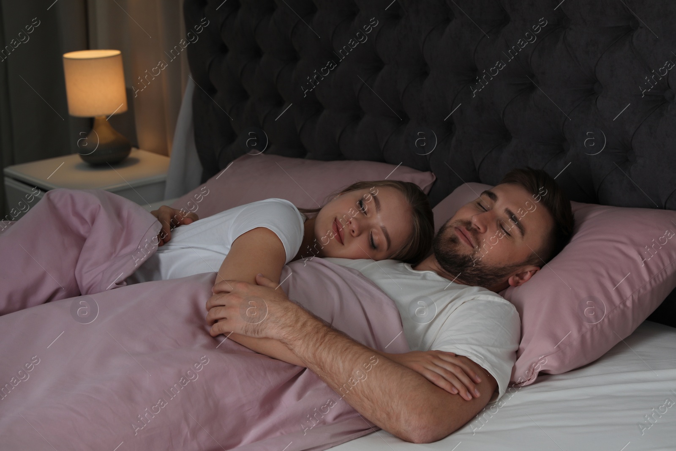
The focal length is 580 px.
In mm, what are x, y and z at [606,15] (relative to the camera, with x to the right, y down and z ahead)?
(645, -503, 1382)

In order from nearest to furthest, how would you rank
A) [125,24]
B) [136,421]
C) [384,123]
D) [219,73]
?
[136,421] → [384,123] → [219,73] → [125,24]

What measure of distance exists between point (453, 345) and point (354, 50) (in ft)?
3.79

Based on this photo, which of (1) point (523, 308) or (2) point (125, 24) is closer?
(1) point (523, 308)

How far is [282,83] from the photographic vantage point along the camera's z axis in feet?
7.30

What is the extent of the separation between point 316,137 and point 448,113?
57cm

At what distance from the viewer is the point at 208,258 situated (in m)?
1.47

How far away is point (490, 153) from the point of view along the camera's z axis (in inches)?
66.9

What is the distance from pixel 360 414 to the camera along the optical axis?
3.68ft

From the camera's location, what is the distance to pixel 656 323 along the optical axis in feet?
4.76

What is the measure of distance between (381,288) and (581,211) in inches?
21.7

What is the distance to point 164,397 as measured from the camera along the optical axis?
3.36 ft

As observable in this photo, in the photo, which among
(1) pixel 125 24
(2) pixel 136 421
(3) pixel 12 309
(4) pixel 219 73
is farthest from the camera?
(1) pixel 125 24

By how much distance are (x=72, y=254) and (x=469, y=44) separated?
1.20 metres

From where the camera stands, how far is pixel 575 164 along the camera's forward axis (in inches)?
60.1

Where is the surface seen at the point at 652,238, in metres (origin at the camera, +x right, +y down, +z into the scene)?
(0.70, 0.03, 1.29)

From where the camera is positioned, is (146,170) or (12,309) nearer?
(12,309)

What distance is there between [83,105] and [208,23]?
722 millimetres

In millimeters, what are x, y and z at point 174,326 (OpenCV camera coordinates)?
(-330, 205, 1166)

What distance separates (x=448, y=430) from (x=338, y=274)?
1.48 ft

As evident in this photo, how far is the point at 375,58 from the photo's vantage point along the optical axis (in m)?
1.95

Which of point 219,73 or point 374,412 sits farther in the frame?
point 219,73

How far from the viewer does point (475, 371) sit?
3.76 feet
